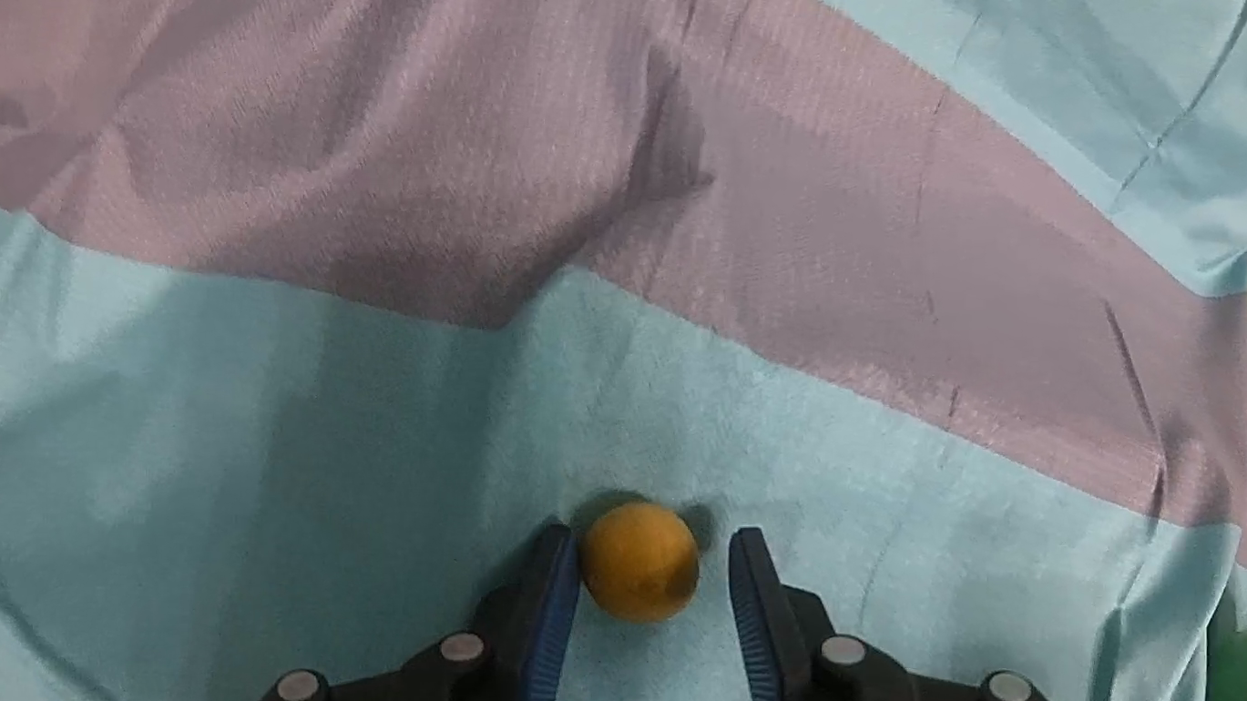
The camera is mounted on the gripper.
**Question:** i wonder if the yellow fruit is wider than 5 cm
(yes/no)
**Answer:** No.

